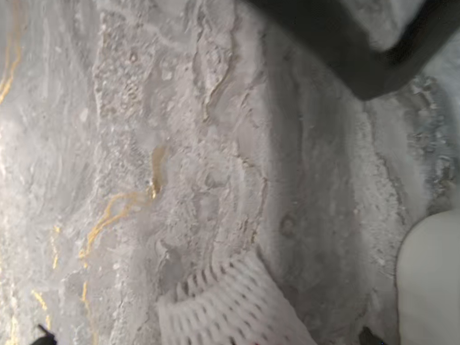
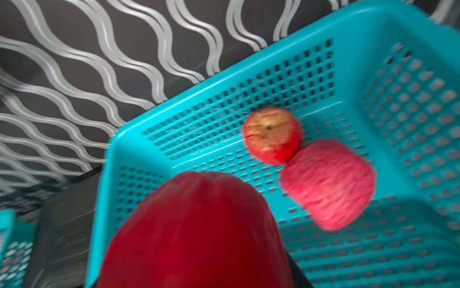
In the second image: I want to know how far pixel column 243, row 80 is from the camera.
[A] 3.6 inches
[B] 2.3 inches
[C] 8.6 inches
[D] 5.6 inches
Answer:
[C]
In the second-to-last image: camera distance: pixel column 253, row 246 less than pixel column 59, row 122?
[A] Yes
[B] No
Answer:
[B]
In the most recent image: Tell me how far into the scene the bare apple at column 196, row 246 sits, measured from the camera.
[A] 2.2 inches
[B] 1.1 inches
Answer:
[A]
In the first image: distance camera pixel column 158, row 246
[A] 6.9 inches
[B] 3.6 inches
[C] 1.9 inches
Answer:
[A]
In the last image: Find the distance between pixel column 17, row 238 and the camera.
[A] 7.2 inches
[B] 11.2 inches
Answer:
[B]
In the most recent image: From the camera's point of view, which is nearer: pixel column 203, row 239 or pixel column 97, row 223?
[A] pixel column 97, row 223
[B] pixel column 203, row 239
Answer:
[B]
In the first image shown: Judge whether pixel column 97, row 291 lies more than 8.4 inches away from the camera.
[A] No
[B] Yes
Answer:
[A]
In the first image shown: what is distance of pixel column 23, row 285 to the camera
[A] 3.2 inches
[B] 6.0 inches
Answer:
[B]
